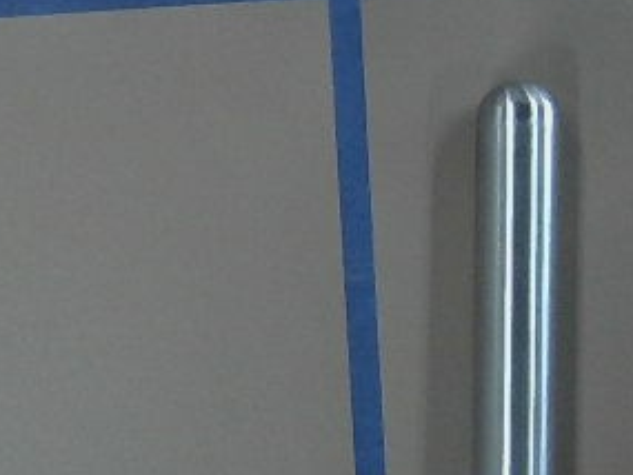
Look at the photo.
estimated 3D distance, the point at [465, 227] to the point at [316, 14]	8.2 centimetres
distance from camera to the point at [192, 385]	33.0 centimetres
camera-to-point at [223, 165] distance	32.5 centimetres
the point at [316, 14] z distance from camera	32.4 centimetres
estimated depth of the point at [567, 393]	33.7 centimetres
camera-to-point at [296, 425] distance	33.3 centimetres
